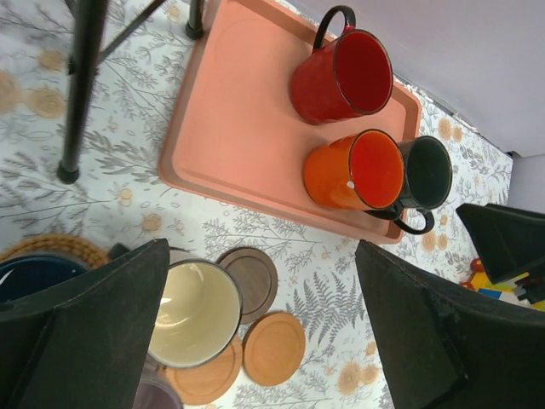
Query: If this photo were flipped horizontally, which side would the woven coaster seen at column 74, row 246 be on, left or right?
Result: right
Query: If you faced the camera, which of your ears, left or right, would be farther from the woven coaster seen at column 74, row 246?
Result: left
